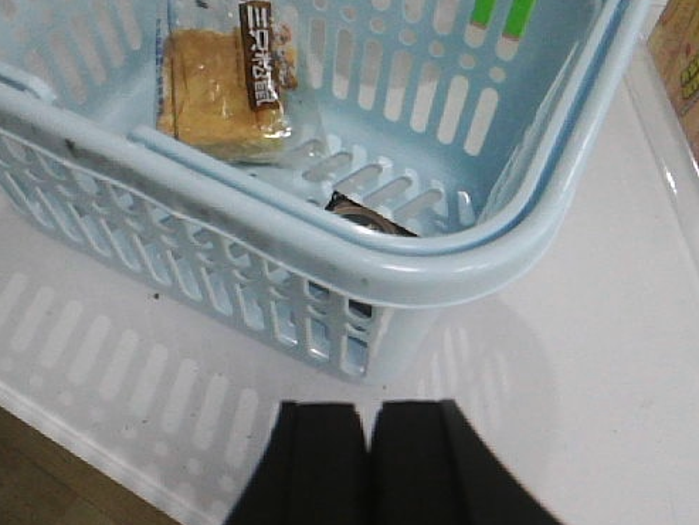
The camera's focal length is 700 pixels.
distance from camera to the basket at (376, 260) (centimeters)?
About 21.3 centimeters

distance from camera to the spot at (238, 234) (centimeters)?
About 22.7 centimeters

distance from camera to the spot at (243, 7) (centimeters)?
About 41.7 centimeters

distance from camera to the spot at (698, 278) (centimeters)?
About 44.5 centimeters

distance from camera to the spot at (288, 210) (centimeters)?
About 22.1 centimeters

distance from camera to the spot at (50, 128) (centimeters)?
About 23.5 centimeters

